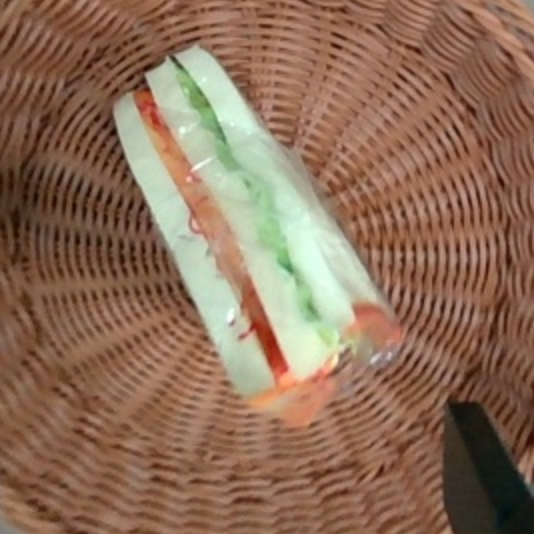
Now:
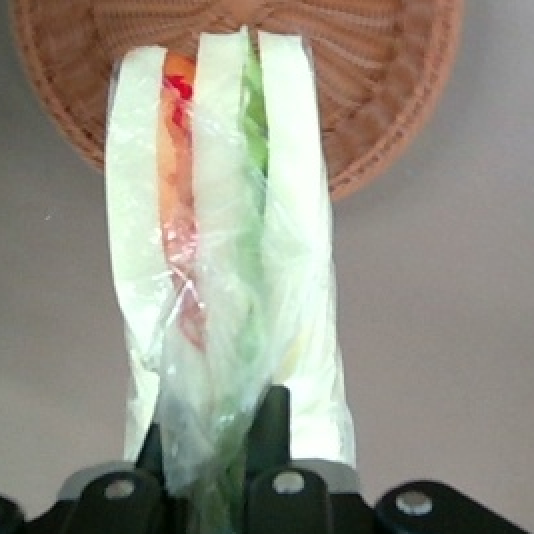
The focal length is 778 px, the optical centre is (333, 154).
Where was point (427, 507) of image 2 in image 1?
on the gripper
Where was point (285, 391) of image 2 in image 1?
moved
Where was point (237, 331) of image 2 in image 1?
out of view
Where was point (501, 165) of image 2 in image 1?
out of view
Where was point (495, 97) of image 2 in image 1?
out of view
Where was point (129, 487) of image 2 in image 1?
on the gripper
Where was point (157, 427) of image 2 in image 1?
on the gripper
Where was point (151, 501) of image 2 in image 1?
on the gripper
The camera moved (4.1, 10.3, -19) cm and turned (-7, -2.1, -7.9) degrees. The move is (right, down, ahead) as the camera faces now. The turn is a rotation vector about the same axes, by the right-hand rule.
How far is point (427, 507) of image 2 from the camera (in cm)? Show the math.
Same point in image 1: it moves with the camera, so can't triangulate
Depth by eye ≈ 10.7 cm
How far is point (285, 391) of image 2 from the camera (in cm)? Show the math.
Same point in image 1: it moved, so can't triangulate
Depth by eye ≈ 14.9 cm
